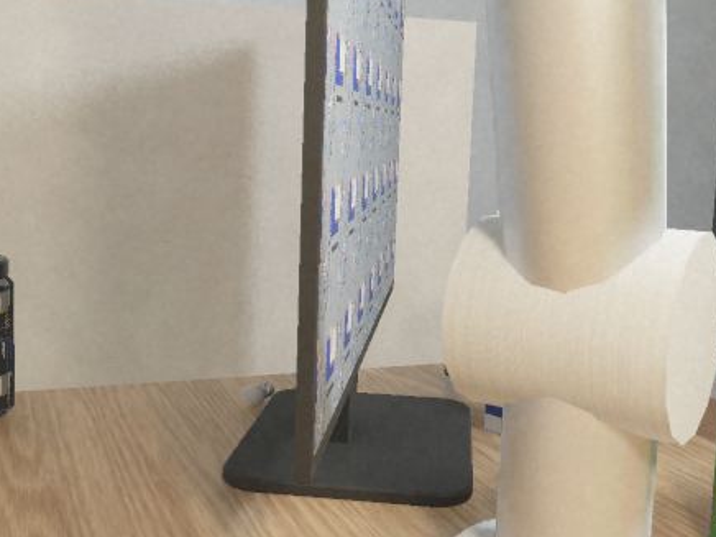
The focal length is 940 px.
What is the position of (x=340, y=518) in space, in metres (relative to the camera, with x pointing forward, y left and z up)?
(0.587, 0.011, -0.155)

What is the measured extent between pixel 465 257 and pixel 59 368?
33.32 inches

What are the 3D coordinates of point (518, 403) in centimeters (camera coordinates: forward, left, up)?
(43.2, -7.3, -6.1)

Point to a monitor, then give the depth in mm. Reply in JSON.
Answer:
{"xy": [352, 229], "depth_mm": 558}

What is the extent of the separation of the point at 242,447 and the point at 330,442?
6.6cm

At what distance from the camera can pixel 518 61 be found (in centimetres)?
37.5

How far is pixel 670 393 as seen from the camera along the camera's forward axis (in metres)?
0.388

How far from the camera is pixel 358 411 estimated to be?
0.773 metres

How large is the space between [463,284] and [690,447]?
40.7 centimetres

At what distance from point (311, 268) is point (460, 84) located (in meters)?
0.931

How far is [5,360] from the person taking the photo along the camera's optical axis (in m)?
0.742

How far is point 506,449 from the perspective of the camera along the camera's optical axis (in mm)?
444

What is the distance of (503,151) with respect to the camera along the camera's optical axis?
1.318 feet

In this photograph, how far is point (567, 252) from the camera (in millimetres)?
394

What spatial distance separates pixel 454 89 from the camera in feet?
4.275
